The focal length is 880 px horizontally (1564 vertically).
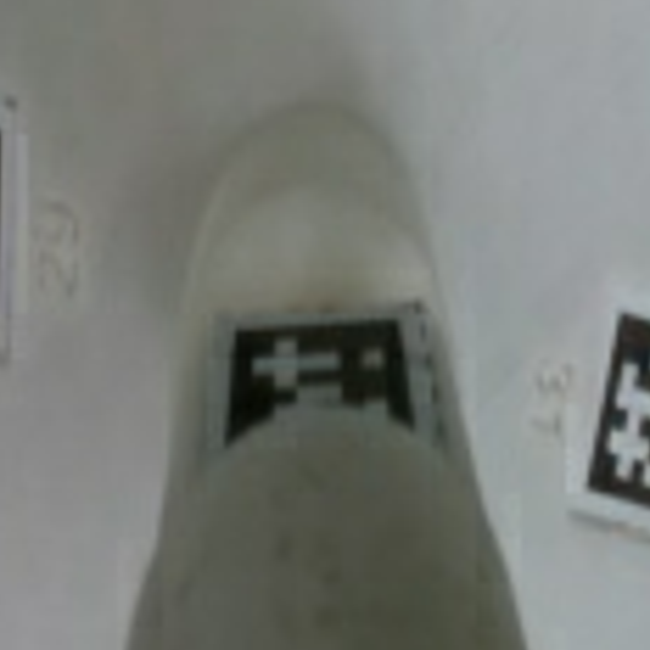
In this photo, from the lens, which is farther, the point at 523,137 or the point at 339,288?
the point at 523,137

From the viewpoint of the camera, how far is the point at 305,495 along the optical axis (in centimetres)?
7.7

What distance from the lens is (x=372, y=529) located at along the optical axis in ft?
0.241

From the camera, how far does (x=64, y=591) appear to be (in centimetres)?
16.0

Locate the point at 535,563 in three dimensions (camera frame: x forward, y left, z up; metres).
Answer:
(0.162, -0.039, -0.025)

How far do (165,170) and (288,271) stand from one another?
3.5 cm

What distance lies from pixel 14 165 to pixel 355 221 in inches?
2.33

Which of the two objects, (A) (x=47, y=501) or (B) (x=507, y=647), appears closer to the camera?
(B) (x=507, y=647)

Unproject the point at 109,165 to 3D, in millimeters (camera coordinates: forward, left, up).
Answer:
(145, 35, 14)

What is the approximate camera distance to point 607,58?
14.3 cm

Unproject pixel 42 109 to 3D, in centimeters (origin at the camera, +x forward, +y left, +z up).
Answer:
(14.2, 4.5, 1.9)

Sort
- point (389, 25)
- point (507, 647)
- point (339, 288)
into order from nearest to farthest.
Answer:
point (507, 647) → point (339, 288) → point (389, 25)

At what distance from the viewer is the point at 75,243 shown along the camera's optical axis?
0.147 meters

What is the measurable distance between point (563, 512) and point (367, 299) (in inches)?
2.32

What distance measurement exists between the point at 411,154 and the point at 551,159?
0.023m

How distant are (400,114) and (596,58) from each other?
0.032 m

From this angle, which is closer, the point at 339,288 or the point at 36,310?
the point at 339,288

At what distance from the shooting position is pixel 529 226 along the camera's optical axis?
0.488ft

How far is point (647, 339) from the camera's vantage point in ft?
0.503

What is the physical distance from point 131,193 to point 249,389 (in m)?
0.056

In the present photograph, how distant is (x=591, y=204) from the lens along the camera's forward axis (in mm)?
148

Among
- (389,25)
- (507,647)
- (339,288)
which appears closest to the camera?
(507,647)

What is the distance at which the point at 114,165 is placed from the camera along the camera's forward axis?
0.145 m
